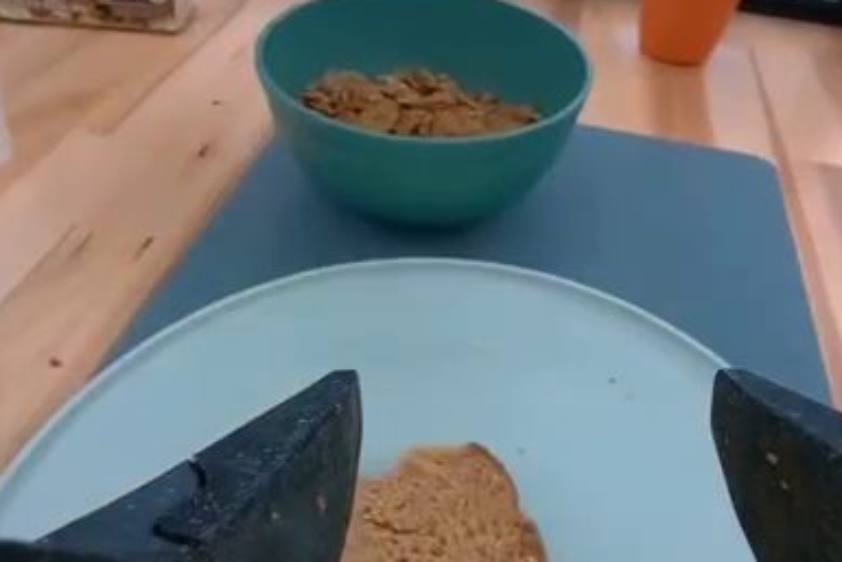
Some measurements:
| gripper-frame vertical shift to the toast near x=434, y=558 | down 3.4 in |
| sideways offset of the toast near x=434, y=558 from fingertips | left 0.9 in |
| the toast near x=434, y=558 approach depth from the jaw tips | 2.6 in |
